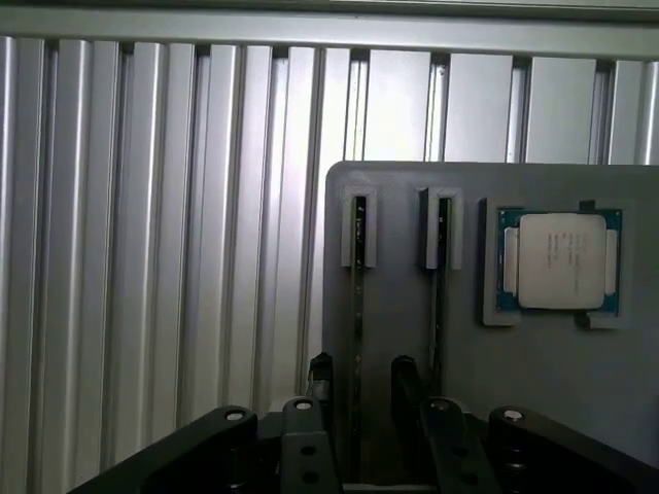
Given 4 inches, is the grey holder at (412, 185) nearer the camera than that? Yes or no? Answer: no
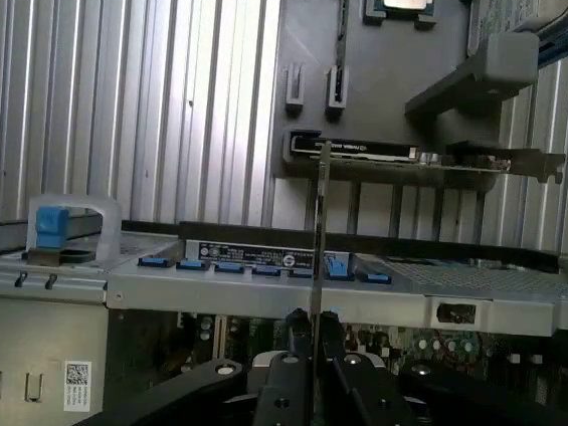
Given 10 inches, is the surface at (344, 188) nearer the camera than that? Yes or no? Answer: no
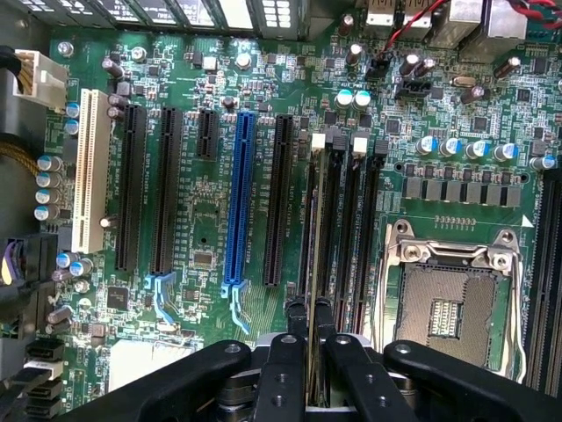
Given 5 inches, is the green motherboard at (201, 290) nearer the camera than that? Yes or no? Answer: no
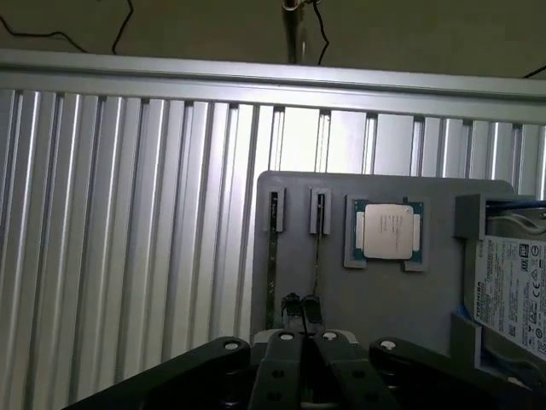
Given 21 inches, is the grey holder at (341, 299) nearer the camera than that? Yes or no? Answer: yes
